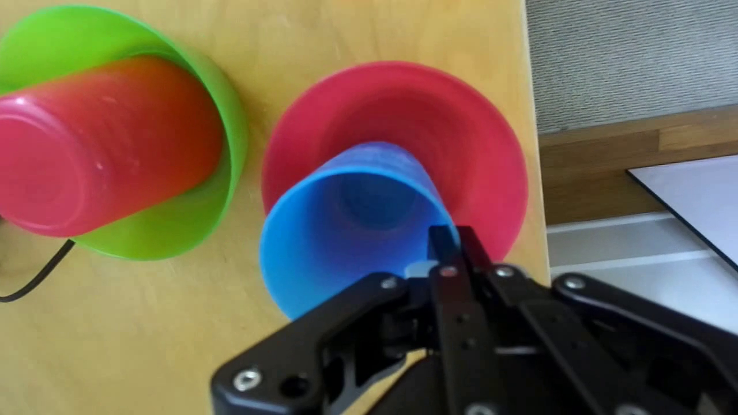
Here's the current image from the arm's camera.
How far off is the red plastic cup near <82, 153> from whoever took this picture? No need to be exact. About 6 inches
